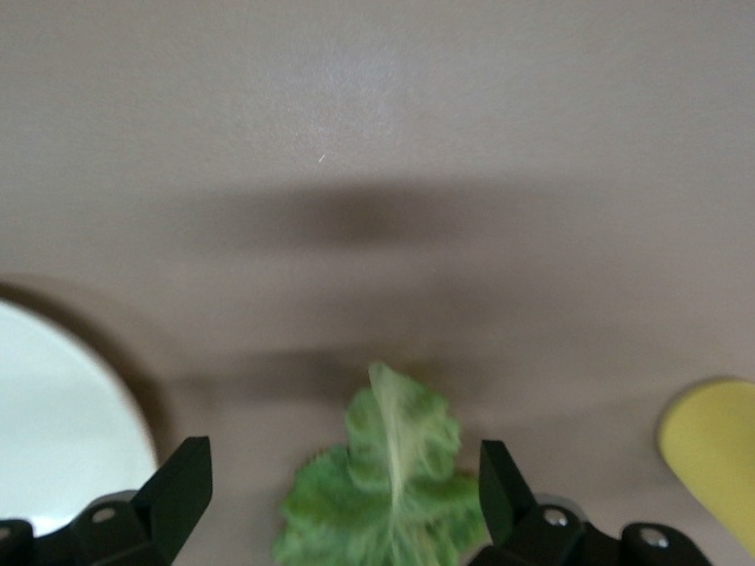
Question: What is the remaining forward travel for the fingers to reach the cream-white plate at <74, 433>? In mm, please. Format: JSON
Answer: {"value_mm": 80}

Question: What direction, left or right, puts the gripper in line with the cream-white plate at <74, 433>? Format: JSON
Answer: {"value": "left"}

